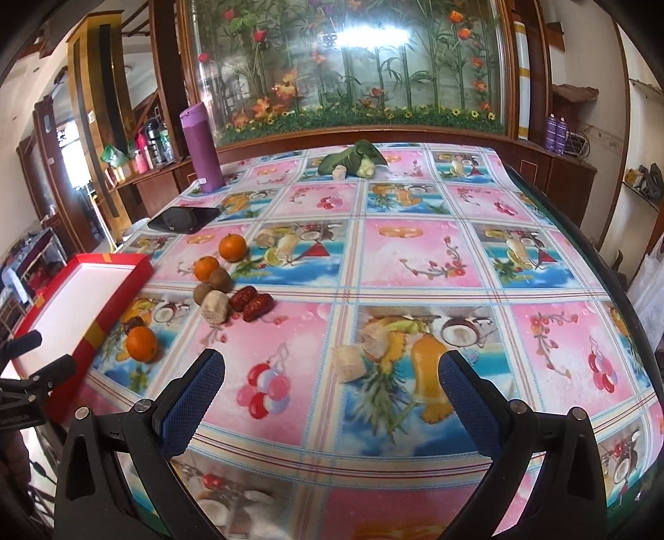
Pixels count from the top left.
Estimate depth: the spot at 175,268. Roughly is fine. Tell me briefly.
Close to 30 centimetres.

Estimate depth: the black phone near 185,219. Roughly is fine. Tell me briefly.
Close to 40 centimetres.

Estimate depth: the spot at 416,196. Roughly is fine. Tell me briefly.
Close to 38 centimetres.

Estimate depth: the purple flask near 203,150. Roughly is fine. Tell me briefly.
Close to 48 centimetres.

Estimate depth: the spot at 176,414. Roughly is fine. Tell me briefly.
Close to 6 centimetres.

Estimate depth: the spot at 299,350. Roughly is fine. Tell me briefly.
Close to 19 centimetres.

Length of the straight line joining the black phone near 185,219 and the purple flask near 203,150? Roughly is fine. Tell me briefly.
20 centimetres or so.

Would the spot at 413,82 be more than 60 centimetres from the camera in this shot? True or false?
true

